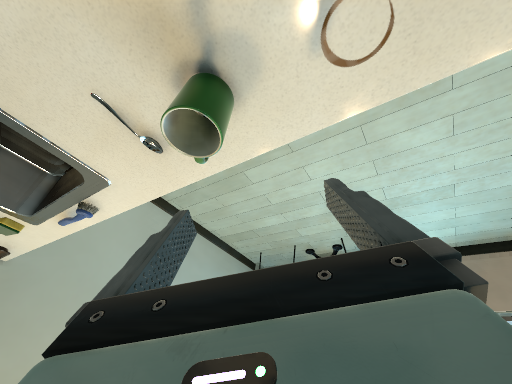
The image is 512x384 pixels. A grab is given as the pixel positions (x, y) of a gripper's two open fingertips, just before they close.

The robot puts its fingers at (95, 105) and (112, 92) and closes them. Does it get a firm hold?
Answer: No

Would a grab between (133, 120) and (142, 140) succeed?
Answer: No

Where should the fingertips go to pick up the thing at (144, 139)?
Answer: [[131, 134], [145, 125]]

